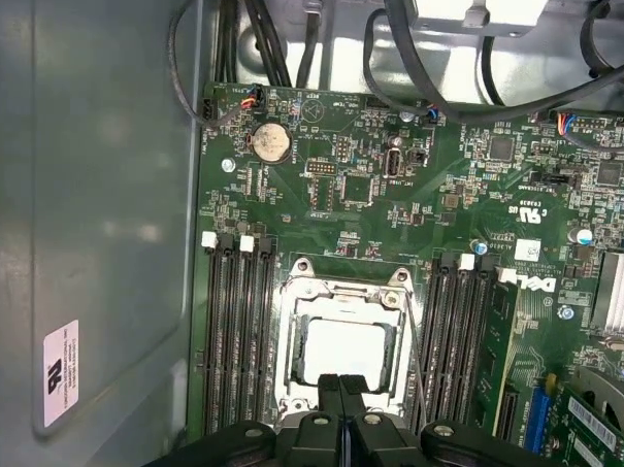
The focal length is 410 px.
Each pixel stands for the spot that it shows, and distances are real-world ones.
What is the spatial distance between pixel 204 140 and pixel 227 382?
0.142 meters

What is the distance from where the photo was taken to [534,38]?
22.1cm

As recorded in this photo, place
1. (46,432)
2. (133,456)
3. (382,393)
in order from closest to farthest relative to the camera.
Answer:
1. (46,432)
2. (133,456)
3. (382,393)

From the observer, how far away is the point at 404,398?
239mm

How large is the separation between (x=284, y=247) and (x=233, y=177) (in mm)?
49

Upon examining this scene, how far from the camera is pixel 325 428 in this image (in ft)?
0.347

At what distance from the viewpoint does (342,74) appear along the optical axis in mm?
233

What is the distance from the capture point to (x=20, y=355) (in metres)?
0.111

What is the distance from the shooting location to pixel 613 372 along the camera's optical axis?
0.752ft

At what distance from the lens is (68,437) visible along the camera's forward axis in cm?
13.8

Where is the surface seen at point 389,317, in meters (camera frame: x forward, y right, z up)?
(0.228, 0.043, -0.047)

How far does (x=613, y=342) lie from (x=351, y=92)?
0.205 metres

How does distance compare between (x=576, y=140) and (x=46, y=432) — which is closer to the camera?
(x=46, y=432)

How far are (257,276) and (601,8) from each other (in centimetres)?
23.5

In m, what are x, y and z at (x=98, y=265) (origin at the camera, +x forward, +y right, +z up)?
(0.147, -0.077, -0.012)

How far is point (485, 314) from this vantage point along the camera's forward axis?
225mm

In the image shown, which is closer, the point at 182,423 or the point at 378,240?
the point at 378,240

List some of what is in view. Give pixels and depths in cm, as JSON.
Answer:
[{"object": "green motherboard", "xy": [400, 189], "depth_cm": 22.5}]
